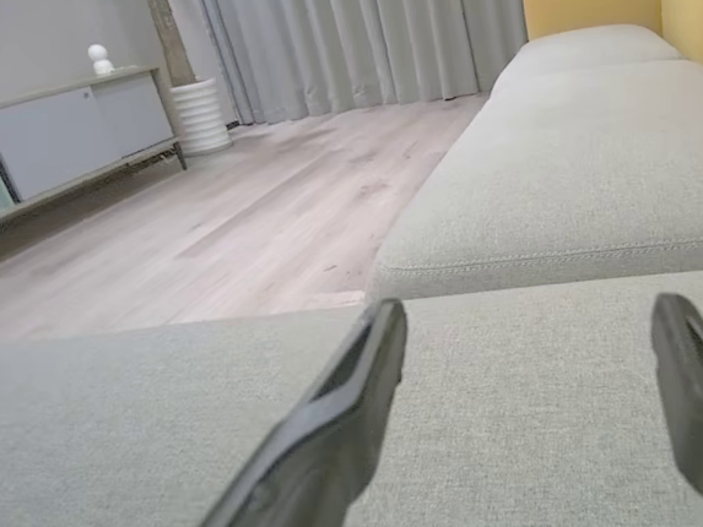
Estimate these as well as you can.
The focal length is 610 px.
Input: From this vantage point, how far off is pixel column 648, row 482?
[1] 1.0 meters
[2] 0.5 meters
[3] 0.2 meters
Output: [3]
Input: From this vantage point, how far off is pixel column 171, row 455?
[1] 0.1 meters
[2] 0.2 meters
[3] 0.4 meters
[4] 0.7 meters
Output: [3]
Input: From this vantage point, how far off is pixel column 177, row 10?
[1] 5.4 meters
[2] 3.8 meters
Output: [2]
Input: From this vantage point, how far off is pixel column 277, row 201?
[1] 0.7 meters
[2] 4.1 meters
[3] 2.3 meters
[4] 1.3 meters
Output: [3]
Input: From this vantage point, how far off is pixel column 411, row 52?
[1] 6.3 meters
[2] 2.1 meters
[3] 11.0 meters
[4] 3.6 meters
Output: [4]
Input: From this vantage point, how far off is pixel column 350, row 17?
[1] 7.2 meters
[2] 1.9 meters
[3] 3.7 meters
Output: [3]
